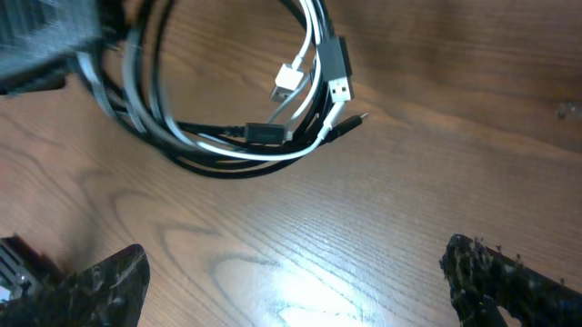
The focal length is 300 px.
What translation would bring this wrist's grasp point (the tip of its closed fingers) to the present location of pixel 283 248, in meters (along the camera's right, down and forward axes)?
(-0.005, 0.059, 0.226)

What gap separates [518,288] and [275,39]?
34.0cm

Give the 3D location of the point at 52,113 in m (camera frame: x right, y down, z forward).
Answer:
(-0.438, -0.089, 0.542)

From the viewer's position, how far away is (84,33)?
0.378 feet

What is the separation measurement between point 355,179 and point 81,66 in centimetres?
23.7

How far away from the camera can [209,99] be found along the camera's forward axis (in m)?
0.38

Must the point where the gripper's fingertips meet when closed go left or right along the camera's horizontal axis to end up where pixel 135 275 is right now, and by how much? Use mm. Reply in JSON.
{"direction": "left", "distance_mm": 46}

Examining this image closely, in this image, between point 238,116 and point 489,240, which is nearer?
point 489,240

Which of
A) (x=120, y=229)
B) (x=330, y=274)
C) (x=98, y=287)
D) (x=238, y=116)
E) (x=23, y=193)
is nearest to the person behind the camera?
(x=98, y=287)

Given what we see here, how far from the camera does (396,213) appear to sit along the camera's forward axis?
0.902ft

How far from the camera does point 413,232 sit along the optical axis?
26.7cm

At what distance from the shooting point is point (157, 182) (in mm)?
411

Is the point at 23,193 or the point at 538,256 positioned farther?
the point at 23,193

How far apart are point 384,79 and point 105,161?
16.84 inches

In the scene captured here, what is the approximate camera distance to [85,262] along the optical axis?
466mm

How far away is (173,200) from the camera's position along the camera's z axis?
39.6 centimetres

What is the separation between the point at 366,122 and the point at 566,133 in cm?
15.4

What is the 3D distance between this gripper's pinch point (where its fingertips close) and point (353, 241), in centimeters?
21.0

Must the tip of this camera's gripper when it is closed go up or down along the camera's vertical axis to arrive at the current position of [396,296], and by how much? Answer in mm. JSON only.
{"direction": "down", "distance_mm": 88}

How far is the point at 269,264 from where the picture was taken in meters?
0.33

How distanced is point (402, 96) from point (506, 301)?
24.2 cm

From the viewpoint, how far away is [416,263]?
264 mm

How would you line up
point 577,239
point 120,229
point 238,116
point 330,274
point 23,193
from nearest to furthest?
point 577,239
point 330,274
point 238,116
point 120,229
point 23,193

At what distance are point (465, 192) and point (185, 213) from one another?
318 millimetres

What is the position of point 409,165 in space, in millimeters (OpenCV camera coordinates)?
(113, 3, 274)

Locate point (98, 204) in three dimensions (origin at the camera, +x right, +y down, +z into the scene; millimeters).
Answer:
(-300, 68, 463)

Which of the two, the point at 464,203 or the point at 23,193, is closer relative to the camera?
the point at 464,203
